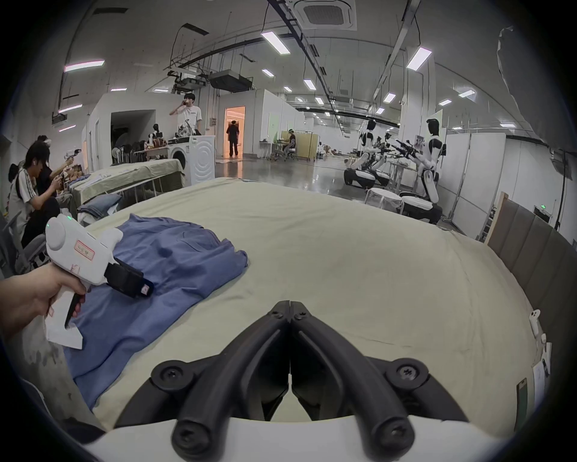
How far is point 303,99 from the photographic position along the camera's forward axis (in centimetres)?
647.5

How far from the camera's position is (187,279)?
0.906ft

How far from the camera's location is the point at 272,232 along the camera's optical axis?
50.0 centimetres

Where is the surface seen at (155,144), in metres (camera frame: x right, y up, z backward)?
(-2.271, 1.475, -2.090)

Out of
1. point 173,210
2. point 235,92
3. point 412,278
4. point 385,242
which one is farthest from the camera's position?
point 235,92

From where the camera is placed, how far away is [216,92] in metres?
5.56

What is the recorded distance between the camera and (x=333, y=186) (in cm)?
356.0

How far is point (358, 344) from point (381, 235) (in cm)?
44.2

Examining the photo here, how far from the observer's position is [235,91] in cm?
558.8

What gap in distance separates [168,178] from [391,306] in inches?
90.15

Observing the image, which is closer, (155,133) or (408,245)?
(408,245)

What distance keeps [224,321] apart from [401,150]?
2.92m

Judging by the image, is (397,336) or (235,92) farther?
(235,92)

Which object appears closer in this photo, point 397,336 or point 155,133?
point 397,336

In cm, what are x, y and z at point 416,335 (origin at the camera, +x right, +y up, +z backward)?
(23.3, -18.9, -21.6)

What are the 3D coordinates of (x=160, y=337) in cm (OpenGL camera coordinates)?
(-19.7, -16.3, -18.1)

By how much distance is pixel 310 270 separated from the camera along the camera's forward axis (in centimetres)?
36.8

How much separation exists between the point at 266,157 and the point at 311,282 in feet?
24.27

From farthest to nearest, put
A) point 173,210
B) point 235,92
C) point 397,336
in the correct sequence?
point 235,92 > point 173,210 > point 397,336

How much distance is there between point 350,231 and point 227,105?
330.71 inches

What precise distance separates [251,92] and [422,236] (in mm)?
8035

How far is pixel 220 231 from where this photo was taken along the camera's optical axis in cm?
47.8

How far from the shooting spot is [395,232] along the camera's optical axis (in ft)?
1.95
